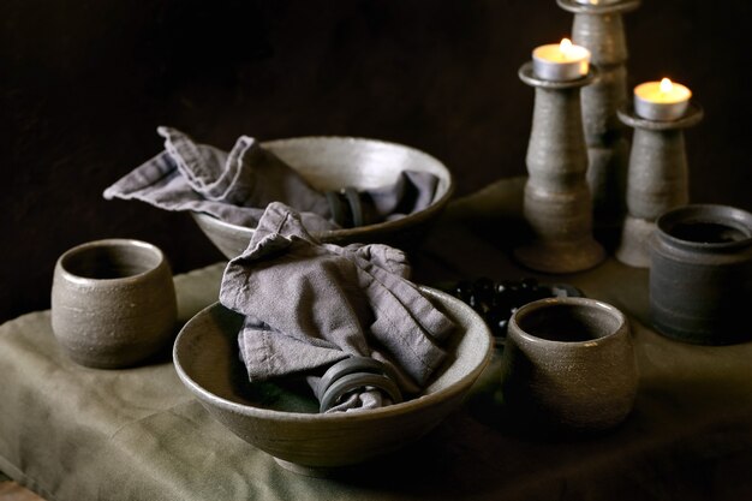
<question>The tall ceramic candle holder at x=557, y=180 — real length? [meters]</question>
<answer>about 0.134 meters</answer>
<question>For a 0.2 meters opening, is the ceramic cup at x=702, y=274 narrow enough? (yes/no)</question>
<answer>yes</answer>
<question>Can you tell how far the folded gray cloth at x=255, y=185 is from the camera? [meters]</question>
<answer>about 1.163 meters</answer>
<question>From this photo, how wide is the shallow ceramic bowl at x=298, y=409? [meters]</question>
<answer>about 0.155 meters</answer>
